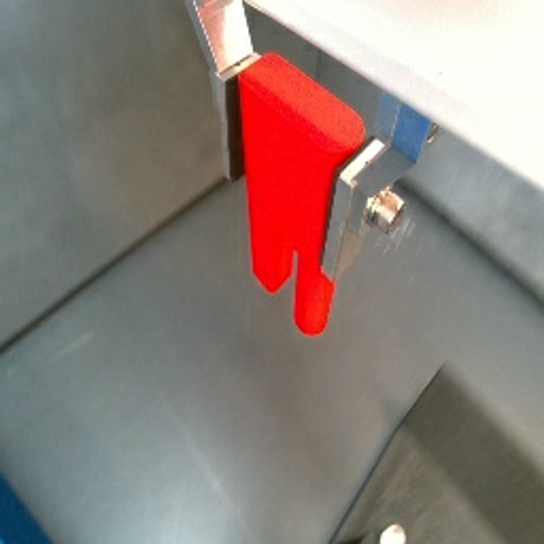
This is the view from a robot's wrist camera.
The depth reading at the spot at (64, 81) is 227 millimeters.
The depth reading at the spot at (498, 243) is 270 millimeters.
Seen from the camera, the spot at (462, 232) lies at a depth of 285 millimeters.
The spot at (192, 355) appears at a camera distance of 233 millimeters.
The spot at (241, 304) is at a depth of 253 millimeters.
